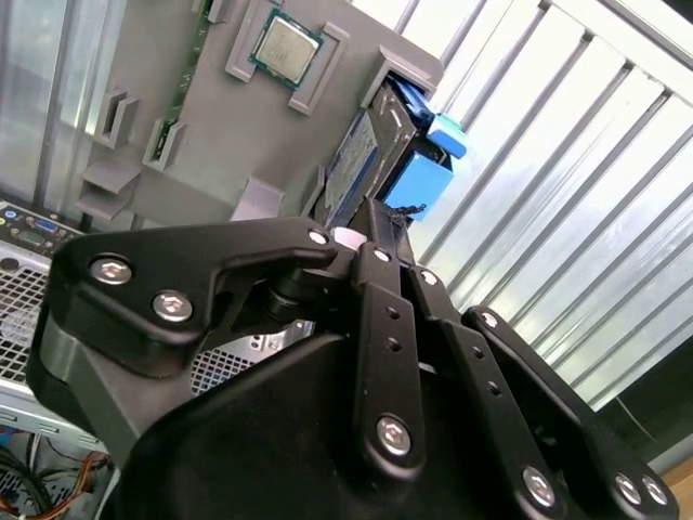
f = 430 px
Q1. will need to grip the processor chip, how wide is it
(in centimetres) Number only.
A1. 3.6

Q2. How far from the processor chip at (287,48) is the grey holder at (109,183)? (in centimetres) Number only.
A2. 15.8

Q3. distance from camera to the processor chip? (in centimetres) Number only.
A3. 28.0

